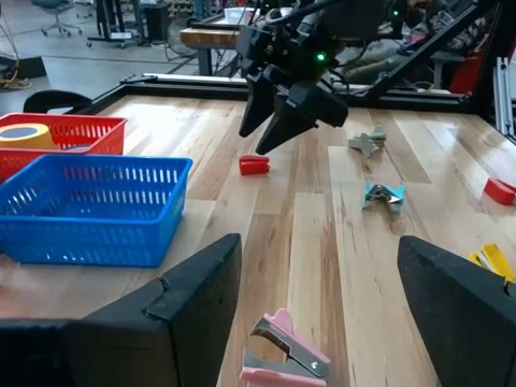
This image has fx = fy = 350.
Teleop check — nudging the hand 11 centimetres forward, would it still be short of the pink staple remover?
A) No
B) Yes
A
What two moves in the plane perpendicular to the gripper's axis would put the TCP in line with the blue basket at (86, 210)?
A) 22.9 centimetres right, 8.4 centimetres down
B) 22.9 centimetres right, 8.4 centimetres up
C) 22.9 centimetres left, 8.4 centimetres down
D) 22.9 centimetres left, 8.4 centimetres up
C
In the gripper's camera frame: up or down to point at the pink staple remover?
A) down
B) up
A
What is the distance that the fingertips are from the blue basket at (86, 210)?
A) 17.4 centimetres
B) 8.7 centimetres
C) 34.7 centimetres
C
